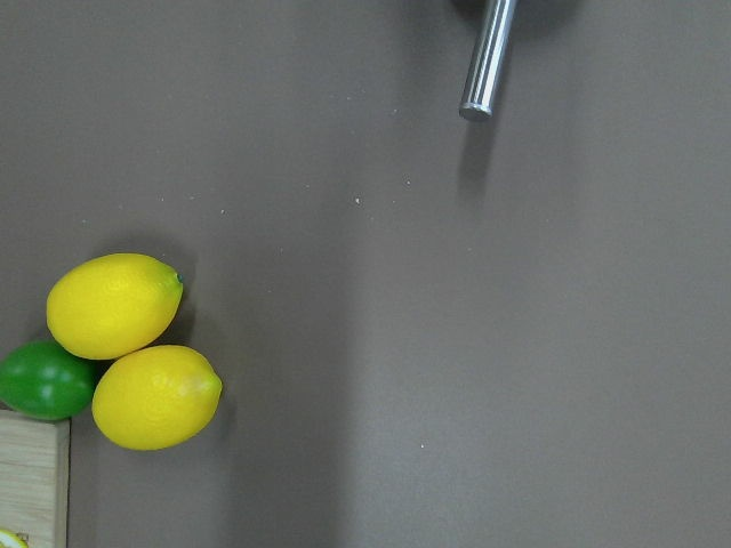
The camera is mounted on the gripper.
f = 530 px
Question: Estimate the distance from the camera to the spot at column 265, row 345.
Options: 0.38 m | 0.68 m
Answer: 0.38 m

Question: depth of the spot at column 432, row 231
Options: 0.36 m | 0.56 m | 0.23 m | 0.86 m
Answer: 0.36 m

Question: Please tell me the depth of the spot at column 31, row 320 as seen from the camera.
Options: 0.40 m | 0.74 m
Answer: 0.40 m

